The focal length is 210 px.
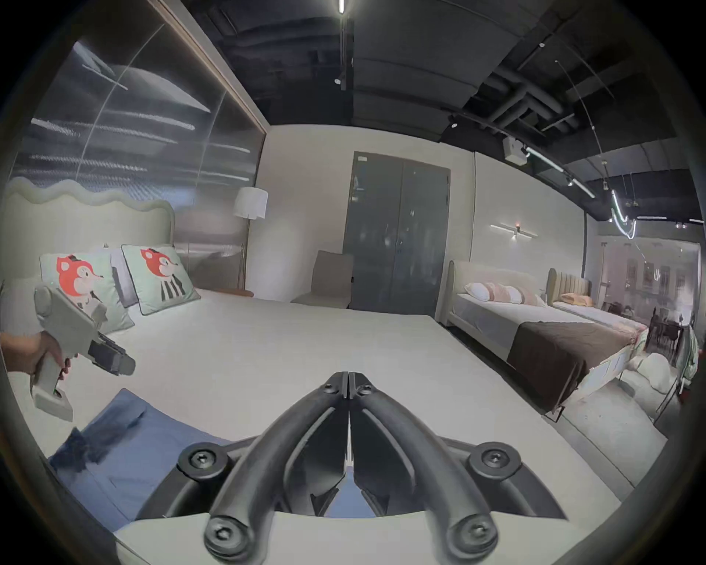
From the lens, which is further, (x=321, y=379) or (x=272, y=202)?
(x=272, y=202)

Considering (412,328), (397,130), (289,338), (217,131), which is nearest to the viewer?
(289,338)

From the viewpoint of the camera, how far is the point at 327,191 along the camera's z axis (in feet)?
8.679

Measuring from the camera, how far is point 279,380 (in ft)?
1.601

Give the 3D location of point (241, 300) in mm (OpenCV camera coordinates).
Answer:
(-677, 100, 1150)

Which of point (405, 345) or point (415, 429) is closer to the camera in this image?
point (415, 429)

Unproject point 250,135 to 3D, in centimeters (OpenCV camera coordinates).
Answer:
(-138.4, -199.7, 214.0)

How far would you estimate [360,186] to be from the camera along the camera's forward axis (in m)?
2.654

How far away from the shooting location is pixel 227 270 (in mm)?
2255

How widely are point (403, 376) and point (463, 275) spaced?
249.8 cm

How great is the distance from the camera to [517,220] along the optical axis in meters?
2.719

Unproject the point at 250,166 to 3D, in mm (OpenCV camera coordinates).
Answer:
(-1418, -1612, 2368)

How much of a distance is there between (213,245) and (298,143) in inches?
73.66

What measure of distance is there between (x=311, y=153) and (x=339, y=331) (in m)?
2.689

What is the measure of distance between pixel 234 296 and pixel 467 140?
384.3 centimetres

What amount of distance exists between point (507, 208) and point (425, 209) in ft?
5.096

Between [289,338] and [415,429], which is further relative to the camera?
[289,338]

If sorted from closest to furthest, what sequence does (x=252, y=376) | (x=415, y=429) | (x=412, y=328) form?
(x=415, y=429), (x=252, y=376), (x=412, y=328)

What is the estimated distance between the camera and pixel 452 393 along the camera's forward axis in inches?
19.39

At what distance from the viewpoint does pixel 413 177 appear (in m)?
2.651

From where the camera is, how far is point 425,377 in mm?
576

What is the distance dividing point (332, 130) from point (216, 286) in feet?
8.619

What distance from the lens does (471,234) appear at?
2783mm
